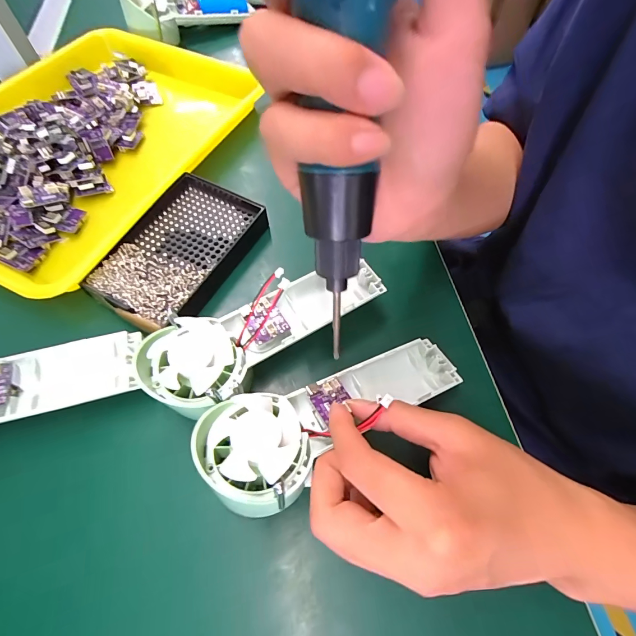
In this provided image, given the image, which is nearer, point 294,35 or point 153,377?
point 294,35

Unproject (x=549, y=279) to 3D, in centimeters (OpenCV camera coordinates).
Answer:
(17.2, -2.9, 25.3)

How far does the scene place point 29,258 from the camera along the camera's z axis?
11.13 inches

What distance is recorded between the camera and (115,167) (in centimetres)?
34.0

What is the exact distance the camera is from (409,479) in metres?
0.152

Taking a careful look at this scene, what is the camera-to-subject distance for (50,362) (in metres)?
0.230

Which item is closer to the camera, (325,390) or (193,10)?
(325,390)

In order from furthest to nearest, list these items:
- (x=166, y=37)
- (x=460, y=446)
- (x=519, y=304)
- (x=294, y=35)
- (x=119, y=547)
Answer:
(x=166, y=37), (x=519, y=304), (x=119, y=547), (x=460, y=446), (x=294, y=35)

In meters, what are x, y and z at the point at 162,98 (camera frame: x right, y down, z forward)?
(-0.178, -0.251, 0.390)

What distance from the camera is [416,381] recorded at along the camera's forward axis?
0.817 ft

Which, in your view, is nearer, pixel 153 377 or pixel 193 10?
pixel 153 377

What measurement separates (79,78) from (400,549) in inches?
21.14

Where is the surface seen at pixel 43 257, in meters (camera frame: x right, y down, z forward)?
(-0.232, -0.051, 0.288)

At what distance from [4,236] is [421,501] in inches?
14.48

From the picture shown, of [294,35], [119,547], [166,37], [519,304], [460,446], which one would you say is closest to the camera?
[294,35]

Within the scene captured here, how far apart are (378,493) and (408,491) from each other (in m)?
0.013

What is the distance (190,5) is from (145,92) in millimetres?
178

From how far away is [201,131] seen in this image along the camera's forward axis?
412 millimetres

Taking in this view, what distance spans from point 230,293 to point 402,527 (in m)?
0.211

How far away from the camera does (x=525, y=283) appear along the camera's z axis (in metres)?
0.277

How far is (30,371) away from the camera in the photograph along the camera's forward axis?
22.5cm

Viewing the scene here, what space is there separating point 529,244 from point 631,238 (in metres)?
0.074

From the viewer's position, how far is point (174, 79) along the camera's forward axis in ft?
1.374
